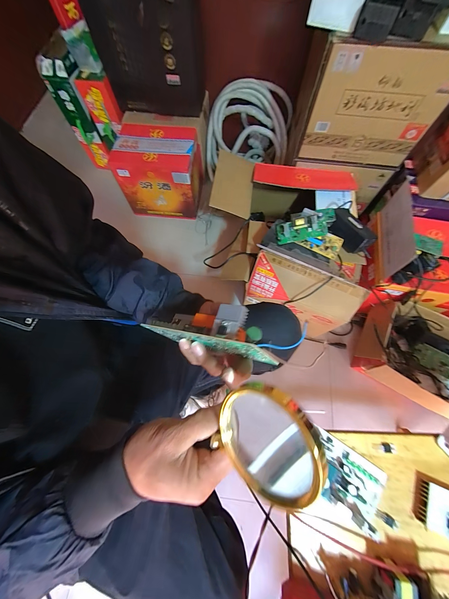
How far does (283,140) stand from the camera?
1.031m

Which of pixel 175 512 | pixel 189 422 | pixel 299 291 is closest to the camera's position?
pixel 189 422

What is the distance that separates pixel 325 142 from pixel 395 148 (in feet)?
0.757

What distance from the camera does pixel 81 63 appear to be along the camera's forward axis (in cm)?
81.0

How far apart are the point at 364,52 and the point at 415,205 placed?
46.4 cm

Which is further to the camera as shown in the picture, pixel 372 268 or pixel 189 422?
pixel 372 268

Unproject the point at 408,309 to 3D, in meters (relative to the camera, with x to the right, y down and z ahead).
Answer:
(0.622, 0.033, 0.748)

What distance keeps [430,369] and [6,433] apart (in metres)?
1.099

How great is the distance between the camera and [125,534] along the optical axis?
35.4cm

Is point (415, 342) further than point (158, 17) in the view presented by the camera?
Yes

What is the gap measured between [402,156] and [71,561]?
119.7 centimetres

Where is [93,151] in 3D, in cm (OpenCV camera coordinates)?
(-65.4, -73.9, 110.6)

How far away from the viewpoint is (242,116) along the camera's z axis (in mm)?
1024

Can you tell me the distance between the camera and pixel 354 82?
61.8 cm

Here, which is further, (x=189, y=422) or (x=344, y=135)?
(x=344, y=135)

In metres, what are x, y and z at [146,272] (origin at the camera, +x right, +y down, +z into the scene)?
(-0.119, -0.042, 0.340)

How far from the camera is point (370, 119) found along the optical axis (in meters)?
0.692

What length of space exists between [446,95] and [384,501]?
97.3 cm

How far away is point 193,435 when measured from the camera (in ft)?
0.681

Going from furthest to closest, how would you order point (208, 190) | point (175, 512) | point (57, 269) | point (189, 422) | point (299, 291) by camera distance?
point (208, 190) > point (299, 291) > point (175, 512) > point (57, 269) > point (189, 422)

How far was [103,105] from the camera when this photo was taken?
2.964ft

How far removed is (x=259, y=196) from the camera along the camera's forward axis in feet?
3.310

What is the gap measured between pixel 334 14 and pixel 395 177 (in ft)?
1.732
